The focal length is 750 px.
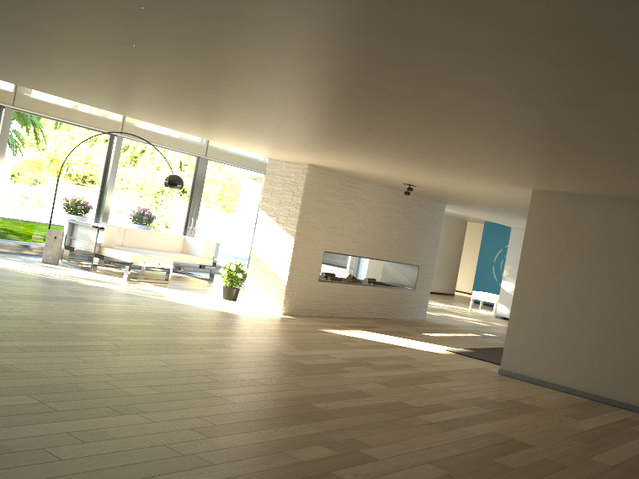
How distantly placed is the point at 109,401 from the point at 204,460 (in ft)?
3.05

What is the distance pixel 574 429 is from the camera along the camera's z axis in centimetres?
562

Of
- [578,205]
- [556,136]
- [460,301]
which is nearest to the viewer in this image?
[556,136]

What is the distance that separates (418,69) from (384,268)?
9.01m

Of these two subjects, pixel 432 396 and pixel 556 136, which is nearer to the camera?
pixel 556 136

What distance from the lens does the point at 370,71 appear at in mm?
3736

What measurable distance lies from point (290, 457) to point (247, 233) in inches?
440

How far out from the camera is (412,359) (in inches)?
302

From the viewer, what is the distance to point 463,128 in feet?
16.0

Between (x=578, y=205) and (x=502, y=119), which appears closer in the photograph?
(x=502, y=119)

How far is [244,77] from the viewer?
4.47 meters

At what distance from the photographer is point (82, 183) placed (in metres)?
11.7

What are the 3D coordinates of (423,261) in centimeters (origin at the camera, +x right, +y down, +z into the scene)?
(169, 35, 1210)

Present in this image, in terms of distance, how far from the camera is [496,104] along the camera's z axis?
3.97 meters

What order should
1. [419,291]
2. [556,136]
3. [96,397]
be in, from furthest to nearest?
[419,291] > [556,136] > [96,397]

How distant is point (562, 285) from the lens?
7.47 metres

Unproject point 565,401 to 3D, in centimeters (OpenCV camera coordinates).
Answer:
(224, 148, 684)

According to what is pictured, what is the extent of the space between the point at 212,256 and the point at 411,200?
3394 mm

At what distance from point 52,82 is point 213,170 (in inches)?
297

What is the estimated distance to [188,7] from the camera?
10.3 feet

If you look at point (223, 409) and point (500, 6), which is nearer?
point (500, 6)

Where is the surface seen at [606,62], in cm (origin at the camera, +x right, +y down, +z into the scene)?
(110, -68, 286)

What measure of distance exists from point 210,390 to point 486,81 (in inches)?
102
